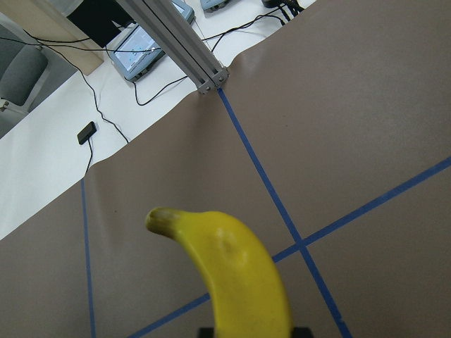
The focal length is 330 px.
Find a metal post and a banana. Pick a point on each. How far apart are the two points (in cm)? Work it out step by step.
Metal post: pixel (158, 17), depth ≈ 52.2 cm
Banana: pixel (235, 265), depth ≈ 16.4 cm
Difference across the image ≈ 31.2 cm
Depth difference = 52.2 − 16.4 = 35.8 cm
Straight-line distance = √(difference across the image² + depth difference²) = √(31.2² + 35.8²) = 47.5 cm
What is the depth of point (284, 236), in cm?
46.2
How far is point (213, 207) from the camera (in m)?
0.55
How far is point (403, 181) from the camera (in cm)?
41.1
